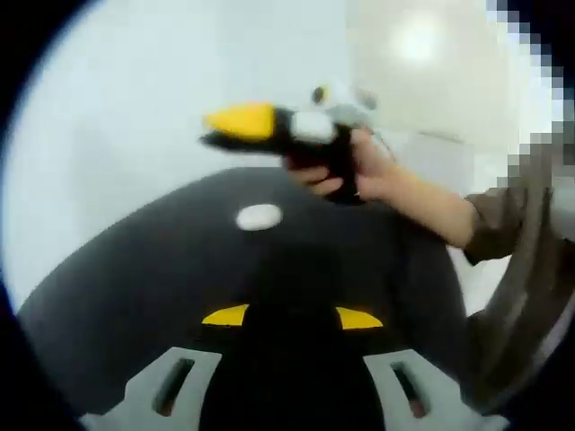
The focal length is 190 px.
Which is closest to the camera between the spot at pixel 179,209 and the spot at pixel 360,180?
The spot at pixel 360,180.
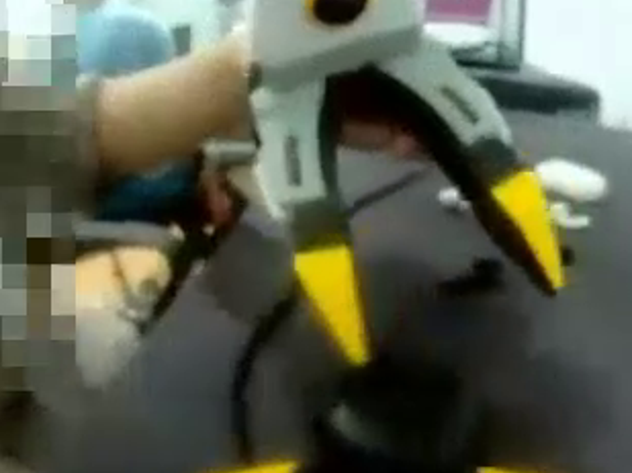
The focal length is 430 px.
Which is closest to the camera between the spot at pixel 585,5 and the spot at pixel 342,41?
The spot at pixel 342,41.
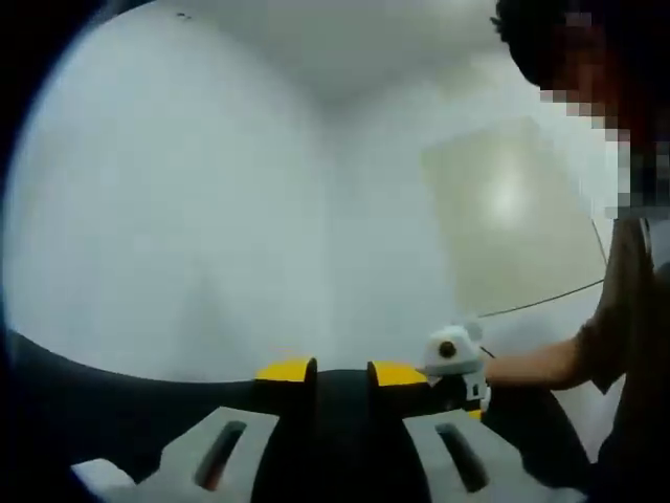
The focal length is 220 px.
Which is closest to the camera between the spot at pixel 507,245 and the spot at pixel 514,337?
The spot at pixel 514,337.
